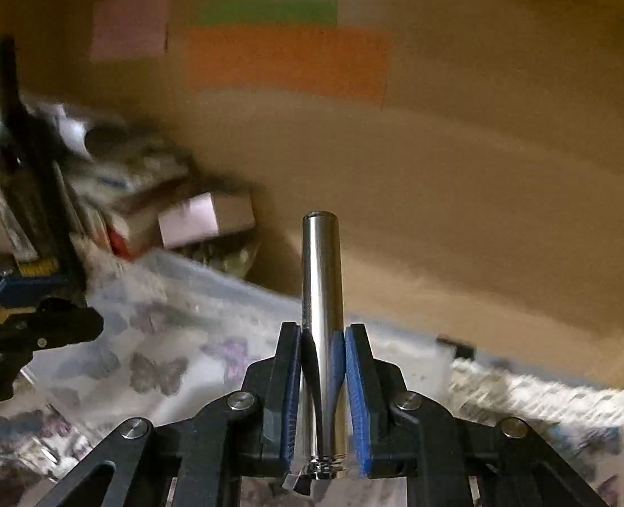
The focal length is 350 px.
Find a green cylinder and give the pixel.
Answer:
I can't spot any green cylinder.
Where in the image do you see a shiny metal cylinder, and how far from the camera (in inches)?
Answer:
x=323, y=289, 4.9 inches
How long would a straight line from the surface at x=458, y=297 to the surface at x=166, y=29 be?
Answer:
Approximately 16.4 inches.
i need the depth for the surface at x=605, y=226
Answer:
The camera is 8.9 inches from the surface at x=605, y=226.
